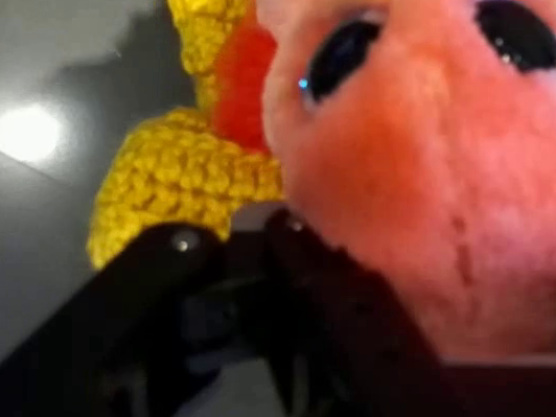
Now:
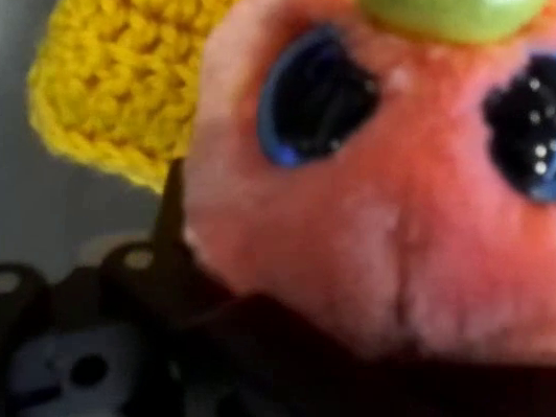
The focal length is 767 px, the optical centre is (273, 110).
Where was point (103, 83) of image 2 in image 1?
hidden
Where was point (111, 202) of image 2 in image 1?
hidden
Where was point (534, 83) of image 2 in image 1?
moved
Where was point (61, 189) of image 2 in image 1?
hidden
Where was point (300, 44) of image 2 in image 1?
moved
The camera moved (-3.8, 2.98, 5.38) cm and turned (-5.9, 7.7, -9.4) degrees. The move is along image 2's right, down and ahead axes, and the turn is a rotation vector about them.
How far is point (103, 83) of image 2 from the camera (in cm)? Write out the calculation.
Same point in image 1: hidden, so can't triangulate
Estimated depth: about 17.8 cm
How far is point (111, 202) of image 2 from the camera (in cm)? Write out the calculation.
Same point in image 1: hidden, so can't triangulate
Estimated depth: about 24.0 cm
